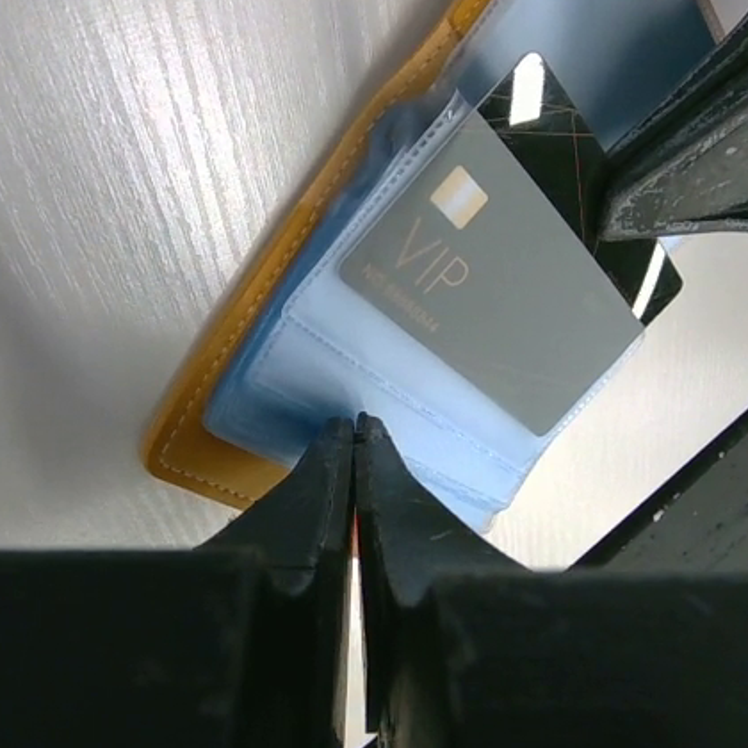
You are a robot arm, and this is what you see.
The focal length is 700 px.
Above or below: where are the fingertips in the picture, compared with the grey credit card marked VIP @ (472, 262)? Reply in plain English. In the picture, the fingertips are below the grey credit card marked VIP @ (472, 262).
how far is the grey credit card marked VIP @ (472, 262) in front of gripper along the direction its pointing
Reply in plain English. The grey credit card marked VIP @ (472, 262) is 1 in ahead.
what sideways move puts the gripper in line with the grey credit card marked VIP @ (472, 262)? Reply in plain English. Close to 1 in right.
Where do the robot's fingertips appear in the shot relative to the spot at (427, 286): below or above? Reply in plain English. In the shot, the robot's fingertips are below the spot at (427, 286).
